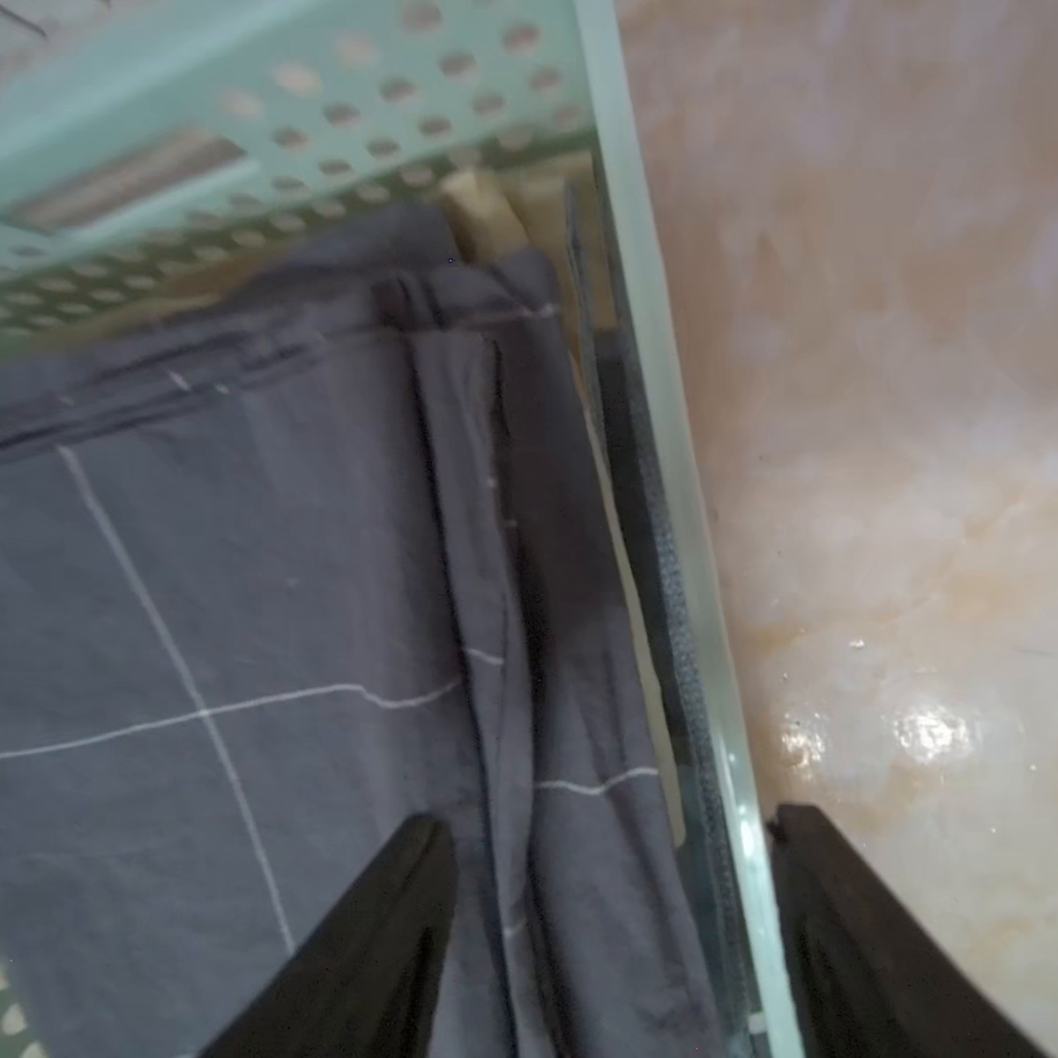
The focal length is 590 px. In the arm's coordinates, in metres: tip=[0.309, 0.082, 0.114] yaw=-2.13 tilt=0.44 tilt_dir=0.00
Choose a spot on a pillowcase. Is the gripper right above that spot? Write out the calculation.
Pillowcase: pixel (166, 597)
Spot straight below the gripper: (642, 753)
Error right in the picture ≈ -0.105 m
Error up in the picture ≈ 0.031 m
Picture right, in the arm's axes = (cos(yaw), sin(yaw)) = (cos(-2.13), sin(-2.13)) = (-0.531, -0.848)
Picture up, in the arm's axes = (-sin(yaw), cos(yaw)) = (0.848, -0.531)
Move = error right × picture right + error up × picture up = -0.105 × (-0.531, -0.848) + 0.031 × (0.848, -0.531) = (0.082, 0.073) m
Goal = tip + move = (0.309, 0.082) + (0.082, 0.073) = (0.391, 0.155) m
Distance to move = √(0.082² + 0.073²) = 0.110 m
Lined up (within 0.02 m)? 0.110 ≥ 0.02, so no
